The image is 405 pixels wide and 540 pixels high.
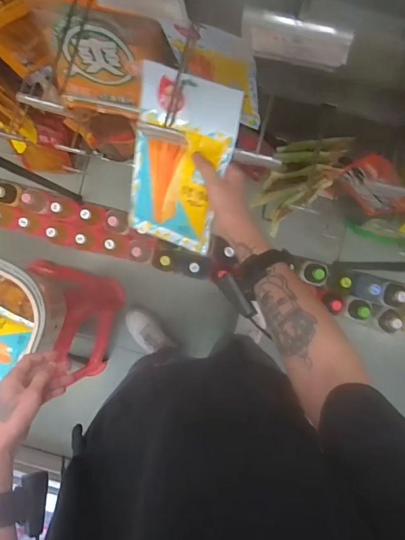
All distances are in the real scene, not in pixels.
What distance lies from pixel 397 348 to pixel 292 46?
1235mm

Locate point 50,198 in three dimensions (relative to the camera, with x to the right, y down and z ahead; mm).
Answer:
(-489, -229, 1274)

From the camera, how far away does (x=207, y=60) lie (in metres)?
0.623

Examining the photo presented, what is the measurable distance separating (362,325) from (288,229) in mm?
406

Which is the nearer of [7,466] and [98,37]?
[7,466]

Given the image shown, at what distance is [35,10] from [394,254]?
105.4cm

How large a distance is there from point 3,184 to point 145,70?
0.910 metres

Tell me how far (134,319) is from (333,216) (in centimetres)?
75.7

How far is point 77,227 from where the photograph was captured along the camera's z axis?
1.273 meters

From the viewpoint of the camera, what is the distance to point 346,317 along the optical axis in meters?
1.307

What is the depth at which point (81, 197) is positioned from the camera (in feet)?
4.180

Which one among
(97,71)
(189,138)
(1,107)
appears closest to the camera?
(189,138)

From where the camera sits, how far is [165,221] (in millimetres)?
648

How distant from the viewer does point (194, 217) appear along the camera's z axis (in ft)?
2.073

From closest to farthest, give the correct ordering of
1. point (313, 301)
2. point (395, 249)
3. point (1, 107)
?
1. point (313, 301)
2. point (1, 107)
3. point (395, 249)

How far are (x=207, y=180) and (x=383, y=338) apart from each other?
0.984 meters

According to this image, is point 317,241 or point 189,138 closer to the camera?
point 189,138

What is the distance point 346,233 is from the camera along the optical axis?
124.0 centimetres

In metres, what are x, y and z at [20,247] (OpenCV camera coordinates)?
(-0.608, -0.074, 1.325)

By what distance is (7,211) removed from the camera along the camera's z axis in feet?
4.230

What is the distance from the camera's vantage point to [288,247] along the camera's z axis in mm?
1385

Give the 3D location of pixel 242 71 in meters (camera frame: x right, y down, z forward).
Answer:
(0.062, -0.308, 0.617)

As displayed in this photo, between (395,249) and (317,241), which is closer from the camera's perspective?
(395,249)
